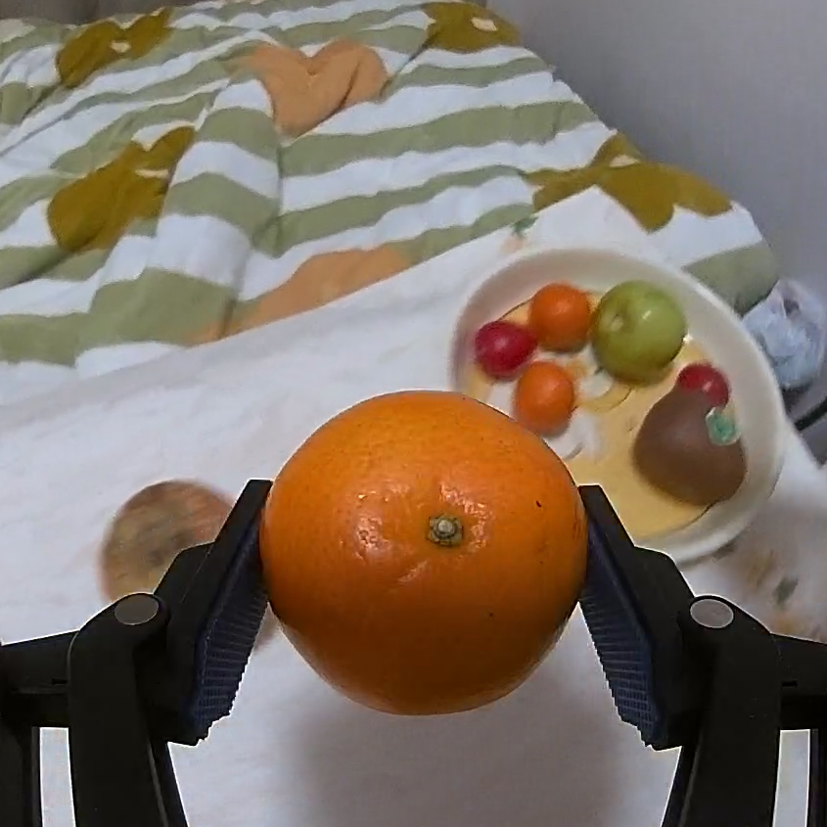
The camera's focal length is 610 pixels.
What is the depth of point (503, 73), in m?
0.873
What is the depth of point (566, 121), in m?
0.813
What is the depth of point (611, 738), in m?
0.222
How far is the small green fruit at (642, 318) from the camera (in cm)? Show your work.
Real size ≈ 5.4 cm
Endpoints: (614, 376), (658, 288)
Apparent size = √((658 − 614)² + (376 − 288)²) = 98 px
Depth = focal length × real size ÷ apparent size = 610 × 5.4 ÷ 98 = 33.6 cm
